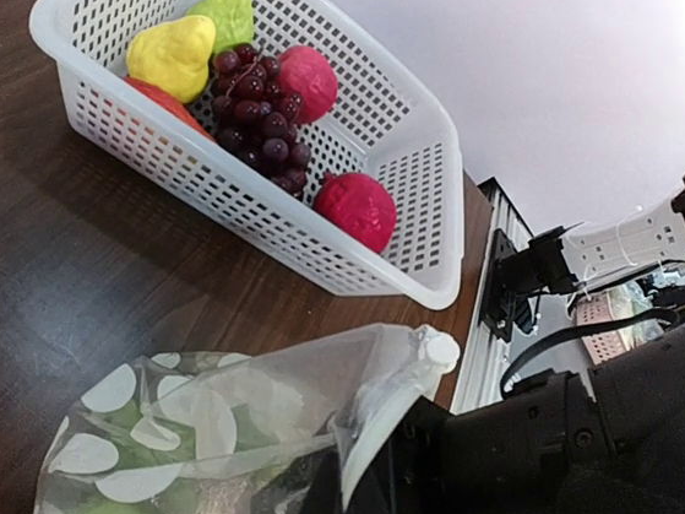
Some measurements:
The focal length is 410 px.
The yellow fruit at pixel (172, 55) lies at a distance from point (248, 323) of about 207 mm.
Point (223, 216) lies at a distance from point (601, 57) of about 611 mm.
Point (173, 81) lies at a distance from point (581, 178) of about 685 mm.
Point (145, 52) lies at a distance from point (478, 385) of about 483 mm.
